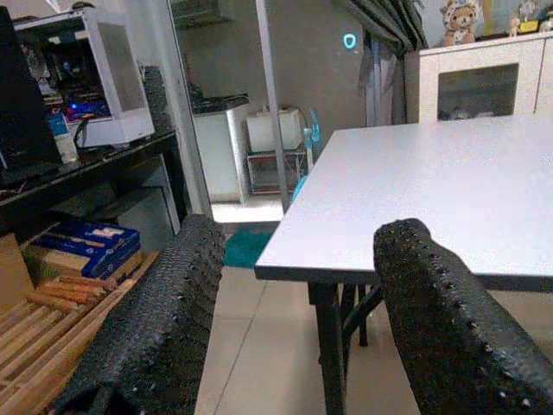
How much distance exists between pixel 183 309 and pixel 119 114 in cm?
127.6

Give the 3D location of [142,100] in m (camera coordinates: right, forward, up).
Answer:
(-0.493, 1.292, 0.378)

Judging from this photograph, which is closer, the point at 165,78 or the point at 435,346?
the point at 435,346

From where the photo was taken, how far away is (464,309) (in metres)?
0.064

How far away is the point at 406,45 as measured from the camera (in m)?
1.390

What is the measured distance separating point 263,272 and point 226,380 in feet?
2.707

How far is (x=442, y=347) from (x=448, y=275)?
0.014 metres

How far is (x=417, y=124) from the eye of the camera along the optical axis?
879 millimetres

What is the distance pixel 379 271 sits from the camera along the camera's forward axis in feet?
0.347

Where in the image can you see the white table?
(415, 190)

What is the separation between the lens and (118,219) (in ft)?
4.401

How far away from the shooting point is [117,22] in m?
1.196

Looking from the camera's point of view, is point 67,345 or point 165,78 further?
point 165,78

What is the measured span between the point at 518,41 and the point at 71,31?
4.876 feet

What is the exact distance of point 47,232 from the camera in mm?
1067

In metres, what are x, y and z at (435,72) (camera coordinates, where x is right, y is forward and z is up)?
(0.522, 1.143, 0.428)

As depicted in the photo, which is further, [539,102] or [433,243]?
[539,102]

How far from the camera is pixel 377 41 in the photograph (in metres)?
1.449
